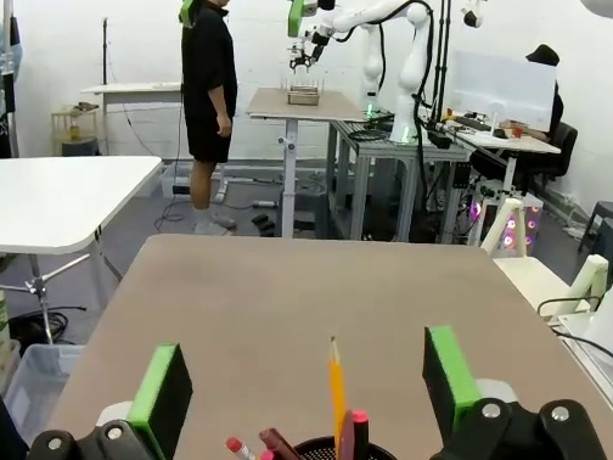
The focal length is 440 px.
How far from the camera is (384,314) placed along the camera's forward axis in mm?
564

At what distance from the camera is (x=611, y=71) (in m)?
2.795

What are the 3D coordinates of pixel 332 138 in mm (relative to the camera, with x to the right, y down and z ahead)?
(189, -659, 3121)

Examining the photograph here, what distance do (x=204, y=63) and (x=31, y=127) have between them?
281.9 cm

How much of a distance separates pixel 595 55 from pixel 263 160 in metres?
3.201

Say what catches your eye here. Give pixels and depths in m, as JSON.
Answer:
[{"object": "pens", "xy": [337, 390], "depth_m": 0.260}]

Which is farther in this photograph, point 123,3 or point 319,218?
point 123,3

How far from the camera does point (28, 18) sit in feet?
10.961

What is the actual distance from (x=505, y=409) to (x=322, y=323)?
453 mm

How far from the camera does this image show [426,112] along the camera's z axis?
2.919 metres

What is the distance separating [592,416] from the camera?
1.267 feet

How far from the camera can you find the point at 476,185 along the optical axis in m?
2.523

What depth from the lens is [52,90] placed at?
143.67 inches

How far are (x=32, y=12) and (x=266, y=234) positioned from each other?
3231mm

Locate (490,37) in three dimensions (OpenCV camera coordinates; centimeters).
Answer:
(178.6, -185.5, 373.5)

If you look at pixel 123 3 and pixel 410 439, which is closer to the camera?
pixel 410 439

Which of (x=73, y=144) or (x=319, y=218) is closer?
(x=319, y=218)

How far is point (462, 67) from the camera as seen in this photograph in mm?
2315
